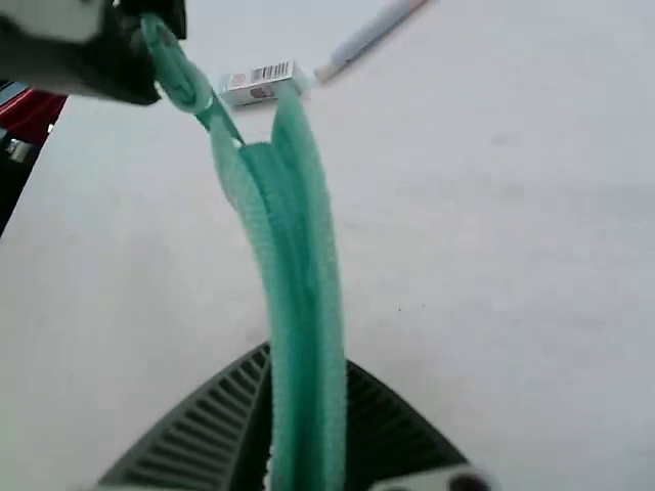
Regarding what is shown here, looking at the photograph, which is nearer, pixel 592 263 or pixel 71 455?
pixel 592 263

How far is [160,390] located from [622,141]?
0.269m

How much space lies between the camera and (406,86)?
0.835 ft

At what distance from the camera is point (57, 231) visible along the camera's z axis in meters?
0.336

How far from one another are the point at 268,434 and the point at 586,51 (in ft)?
0.743

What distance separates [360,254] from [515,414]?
10.2cm

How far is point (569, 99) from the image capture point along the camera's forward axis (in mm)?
219

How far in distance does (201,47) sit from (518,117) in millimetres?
219

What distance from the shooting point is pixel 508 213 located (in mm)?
217

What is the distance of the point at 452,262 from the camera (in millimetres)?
221

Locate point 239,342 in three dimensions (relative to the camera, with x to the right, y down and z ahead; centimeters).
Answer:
(-4.9, 5.2, 25.5)

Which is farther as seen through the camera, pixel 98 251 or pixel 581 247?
pixel 98 251

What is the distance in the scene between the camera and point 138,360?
0.280 m

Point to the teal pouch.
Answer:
[293,266]

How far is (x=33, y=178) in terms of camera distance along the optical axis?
14.22 inches

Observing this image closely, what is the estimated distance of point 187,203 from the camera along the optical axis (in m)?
0.294

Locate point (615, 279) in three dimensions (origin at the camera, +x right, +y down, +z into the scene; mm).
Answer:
(120, 14, 194)
